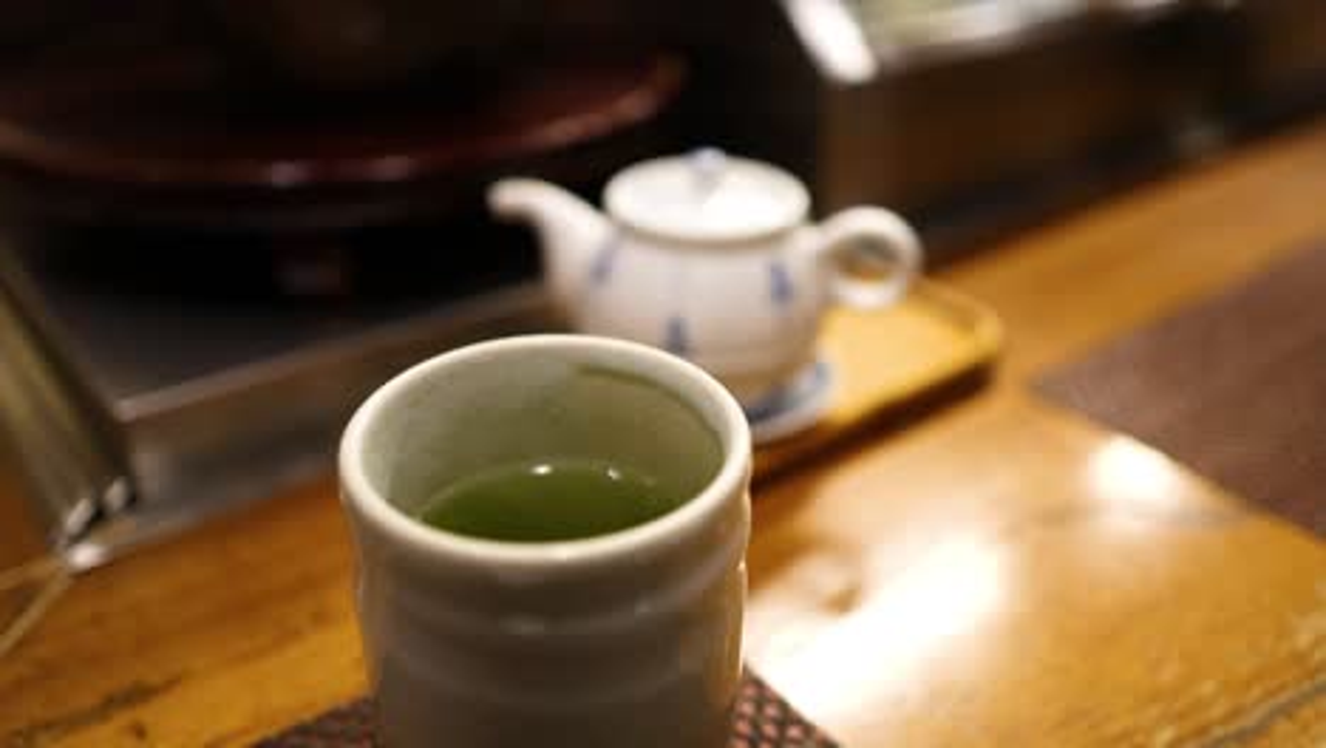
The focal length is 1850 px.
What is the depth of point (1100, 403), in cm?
65.5
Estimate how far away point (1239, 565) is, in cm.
57.5
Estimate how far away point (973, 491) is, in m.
0.613
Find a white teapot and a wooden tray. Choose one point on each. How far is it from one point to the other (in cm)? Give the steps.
White teapot: at (709, 264), depth ≈ 58.6 cm
Wooden tray: at (893, 366), depth ≈ 66.9 cm
Difference in the image plane ≈ 7.6 cm
Depth difference = 66.9 - 58.6 = 8.3 cm
Straight-line distance = sqrt(difference in the image plane^2 + depth difference^2) = sqrt(7.6^2 + 8.3^2) = 11.3 cm
